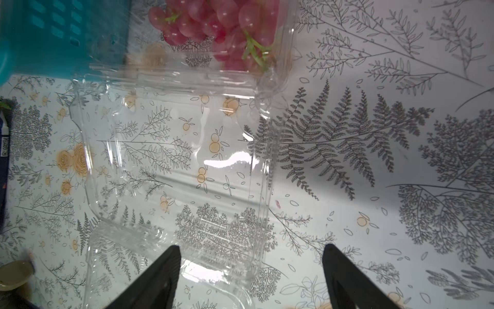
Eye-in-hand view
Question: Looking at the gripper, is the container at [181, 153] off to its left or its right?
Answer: left

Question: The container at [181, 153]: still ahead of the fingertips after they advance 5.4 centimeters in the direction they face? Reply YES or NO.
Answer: YES

